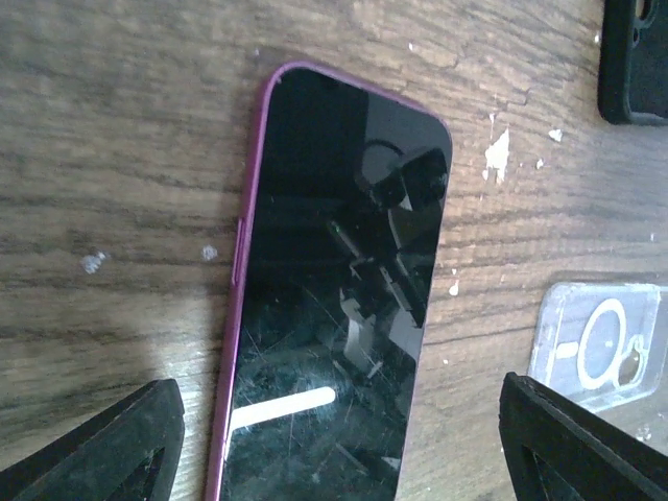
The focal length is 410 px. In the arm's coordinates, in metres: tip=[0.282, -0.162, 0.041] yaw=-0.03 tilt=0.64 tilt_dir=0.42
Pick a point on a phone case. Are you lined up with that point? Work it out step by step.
Phone case: pixel (634, 44)
Where the gripper would land if it went straight down: (288, 362)
Gap right in the image ~ 0.196 m
Gap up in the image ~ 0.118 m
Image right, in the arm's axes = (cos(yaw), sin(yaw)) = (cos(-0.03), sin(-0.03)) = (1.000, -0.030)
Image up, in the arm's axes = (-sin(yaw), cos(yaw)) = (0.030, 1.000)
Move = gap right * image right + gap up * image up = 0.196 * (1.000, -0.030) + 0.118 * (0.030, 1.000) = (0.200, 0.112) m
New position = tip + move = (0.282, -0.162) + (0.200, 0.112) = (0.482, -0.050) m
Length of the move = sqrt(0.200**2 + 0.112**2) = 0.229 m
Lined up (within 0.02 m)? 0.229 >= 0.02, so no
